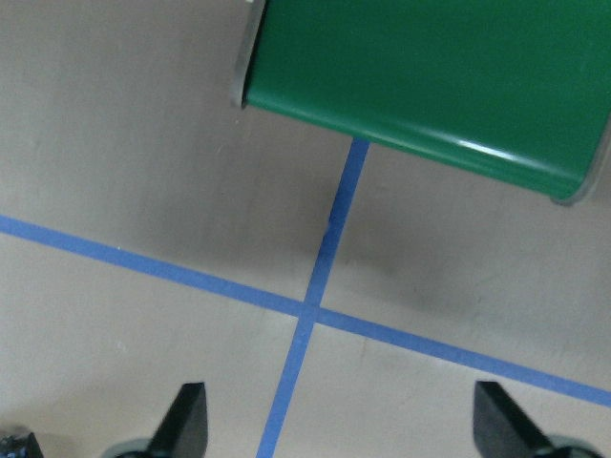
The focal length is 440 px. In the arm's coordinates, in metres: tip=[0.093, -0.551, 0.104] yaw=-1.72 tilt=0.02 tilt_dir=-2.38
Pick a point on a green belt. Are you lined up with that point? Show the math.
Green belt: at (491, 88)
Going straight down, the gripper lands at: (325, 304)
Error right in the picture ≈ 0.066 m
Error up in the picture ≈ 0.114 m
Picture right, in the arm's axes = (cos(yaw), sin(yaw)) = (cos(-1.72), sin(-1.72)) = (-0.149, -0.989)
Picture up, in the arm's axes = (-sin(yaw), cos(yaw)) = (0.989, -0.149)
Move = error right × picture right + error up × picture up = 0.066 × (-0.149, -0.989) + 0.114 × (0.989, -0.149) = (0.103, -0.082) m
New position = tip + move = (0.093, -0.551) + (0.103, -0.082) = (0.196, -0.633) m
Distance to move = √(0.103² + (-0.082)²) = 0.132 m
Lined up (within 0.02 m)? 0.132 ≥ 0.02, so no
